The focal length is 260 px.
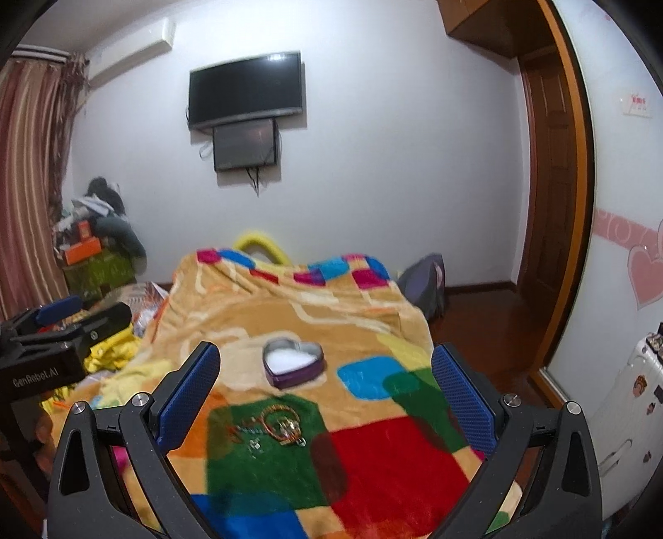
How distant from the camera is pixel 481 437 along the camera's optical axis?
6.5 centimetres

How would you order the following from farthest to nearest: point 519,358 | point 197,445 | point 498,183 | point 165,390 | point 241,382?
point 498,183, point 519,358, point 241,382, point 197,445, point 165,390

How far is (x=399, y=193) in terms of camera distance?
151.9 cm

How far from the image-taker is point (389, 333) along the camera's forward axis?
0.55 meters

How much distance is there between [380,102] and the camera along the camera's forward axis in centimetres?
129.6

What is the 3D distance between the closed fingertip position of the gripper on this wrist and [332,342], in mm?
348

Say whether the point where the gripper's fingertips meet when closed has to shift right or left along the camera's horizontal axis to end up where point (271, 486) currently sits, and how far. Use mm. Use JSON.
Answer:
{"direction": "left", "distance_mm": 54}

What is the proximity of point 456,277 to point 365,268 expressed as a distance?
123.4cm

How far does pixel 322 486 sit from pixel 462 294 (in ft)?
6.44

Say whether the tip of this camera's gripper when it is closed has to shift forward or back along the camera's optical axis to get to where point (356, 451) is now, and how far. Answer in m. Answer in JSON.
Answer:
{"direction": "forward", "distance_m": 0.107}

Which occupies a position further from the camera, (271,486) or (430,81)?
(430,81)

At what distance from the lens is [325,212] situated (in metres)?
1.55

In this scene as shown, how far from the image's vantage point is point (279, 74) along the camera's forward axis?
1.15 m

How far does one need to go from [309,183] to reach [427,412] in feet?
4.67

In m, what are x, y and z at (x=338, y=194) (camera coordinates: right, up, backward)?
(0.092, 0.490, -1.515)

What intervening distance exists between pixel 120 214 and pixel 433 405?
6.740 ft

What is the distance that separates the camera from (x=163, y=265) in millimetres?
1626

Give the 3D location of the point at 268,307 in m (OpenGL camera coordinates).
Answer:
(-0.119, -0.072, -0.546)

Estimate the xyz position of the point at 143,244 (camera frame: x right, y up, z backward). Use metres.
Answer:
(-1.337, 0.226, -1.552)

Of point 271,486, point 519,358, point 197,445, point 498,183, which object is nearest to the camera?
point 271,486

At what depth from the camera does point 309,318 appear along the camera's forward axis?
1.733 feet

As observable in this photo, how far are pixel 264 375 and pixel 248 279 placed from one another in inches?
17.87

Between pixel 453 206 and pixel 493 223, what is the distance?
1.342 feet

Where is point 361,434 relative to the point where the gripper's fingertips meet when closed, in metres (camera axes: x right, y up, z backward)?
(0.044, -0.153, -0.130)

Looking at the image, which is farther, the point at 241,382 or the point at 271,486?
the point at 241,382

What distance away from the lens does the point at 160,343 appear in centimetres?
48.4

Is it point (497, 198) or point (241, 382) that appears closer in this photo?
point (241, 382)
